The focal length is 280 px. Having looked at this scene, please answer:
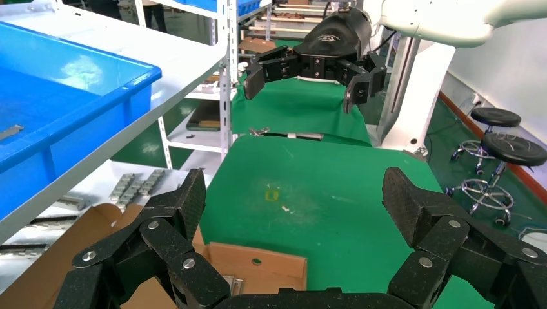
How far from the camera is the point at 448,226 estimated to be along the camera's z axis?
103 millimetres

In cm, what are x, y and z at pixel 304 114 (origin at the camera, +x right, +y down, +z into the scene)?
(14.9, -21.8, 139.7)

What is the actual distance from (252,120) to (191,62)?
2.724 ft

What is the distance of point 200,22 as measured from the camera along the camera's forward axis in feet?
12.962

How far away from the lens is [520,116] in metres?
2.259

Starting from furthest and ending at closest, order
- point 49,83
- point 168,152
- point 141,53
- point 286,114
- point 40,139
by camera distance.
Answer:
point 168,152
point 286,114
point 141,53
point 49,83
point 40,139

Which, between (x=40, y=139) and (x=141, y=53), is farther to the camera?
(x=141, y=53)

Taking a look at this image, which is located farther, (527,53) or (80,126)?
(527,53)

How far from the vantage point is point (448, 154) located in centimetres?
249.8

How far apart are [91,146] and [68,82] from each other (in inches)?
7.49

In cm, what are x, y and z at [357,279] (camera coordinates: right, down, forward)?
(15.3, 22.4, 51.2)

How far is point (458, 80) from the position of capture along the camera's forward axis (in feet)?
10.285

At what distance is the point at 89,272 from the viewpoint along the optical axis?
8.6 centimetres

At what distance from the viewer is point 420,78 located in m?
1.667

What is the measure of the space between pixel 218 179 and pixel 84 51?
415 millimetres

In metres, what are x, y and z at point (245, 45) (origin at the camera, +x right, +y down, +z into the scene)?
(-0.174, -0.683, 1.693)

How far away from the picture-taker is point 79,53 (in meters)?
0.394

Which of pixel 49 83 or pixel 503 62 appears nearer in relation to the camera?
pixel 49 83

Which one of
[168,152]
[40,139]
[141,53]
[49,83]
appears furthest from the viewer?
[168,152]

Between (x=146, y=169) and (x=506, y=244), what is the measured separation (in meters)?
0.984

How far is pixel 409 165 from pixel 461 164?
1.969 m

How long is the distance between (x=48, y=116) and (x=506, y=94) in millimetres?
3154

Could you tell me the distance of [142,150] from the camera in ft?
7.163
